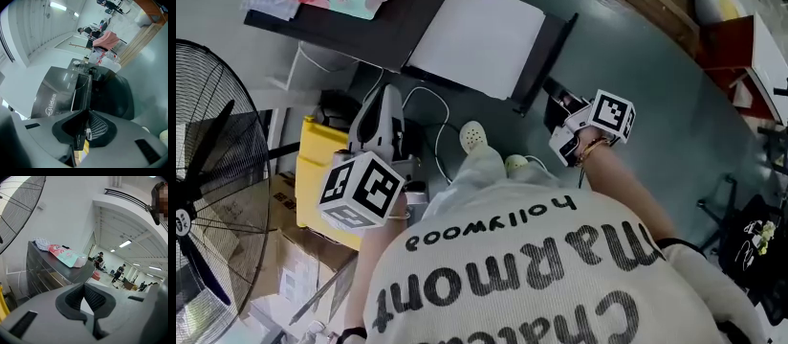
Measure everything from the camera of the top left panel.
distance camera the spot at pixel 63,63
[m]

About 1.43 metres

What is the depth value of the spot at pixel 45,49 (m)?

About 1.56 metres

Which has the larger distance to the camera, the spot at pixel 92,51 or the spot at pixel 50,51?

The spot at pixel 50,51

